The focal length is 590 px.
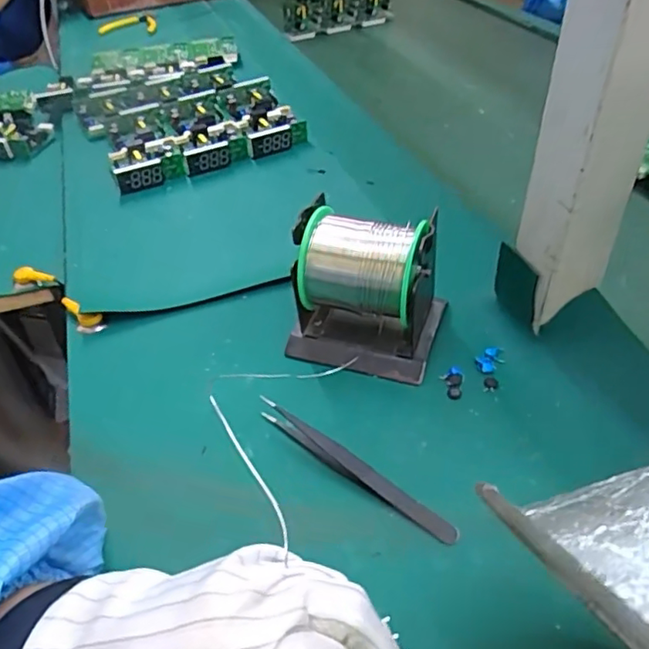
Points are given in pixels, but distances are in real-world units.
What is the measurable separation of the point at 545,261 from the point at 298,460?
0.184m

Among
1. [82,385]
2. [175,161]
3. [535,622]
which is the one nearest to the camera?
[535,622]

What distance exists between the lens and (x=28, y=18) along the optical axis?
121.0 cm

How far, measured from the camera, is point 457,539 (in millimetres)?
295

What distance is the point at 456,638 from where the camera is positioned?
0.864 ft

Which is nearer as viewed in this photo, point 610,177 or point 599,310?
point 610,177

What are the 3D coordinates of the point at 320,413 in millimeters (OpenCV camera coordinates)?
(-2, 53, 353)

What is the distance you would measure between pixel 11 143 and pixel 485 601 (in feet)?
2.281

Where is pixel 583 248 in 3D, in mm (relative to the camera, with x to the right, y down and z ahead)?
(146, -43, 334)

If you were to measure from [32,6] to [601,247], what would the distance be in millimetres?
1274

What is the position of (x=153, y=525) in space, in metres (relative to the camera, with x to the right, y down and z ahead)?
(-0.098, 0.116, 0.342)

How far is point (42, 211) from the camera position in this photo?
26.53 inches

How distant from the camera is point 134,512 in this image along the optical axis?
0.349 metres

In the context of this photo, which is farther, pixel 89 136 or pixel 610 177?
pixel 89 136

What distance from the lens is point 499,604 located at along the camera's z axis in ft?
0.882

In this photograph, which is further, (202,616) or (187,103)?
(187,103)

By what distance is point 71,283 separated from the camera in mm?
473

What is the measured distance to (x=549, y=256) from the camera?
1.120 ft

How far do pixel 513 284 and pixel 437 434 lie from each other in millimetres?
114

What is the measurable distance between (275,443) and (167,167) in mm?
356

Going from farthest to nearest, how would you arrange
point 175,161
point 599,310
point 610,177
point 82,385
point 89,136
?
point 89,136, point 175,161, point 82,385, point 599,310, point 610,177

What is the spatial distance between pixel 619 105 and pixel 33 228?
0.606m

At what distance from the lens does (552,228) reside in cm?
32.8
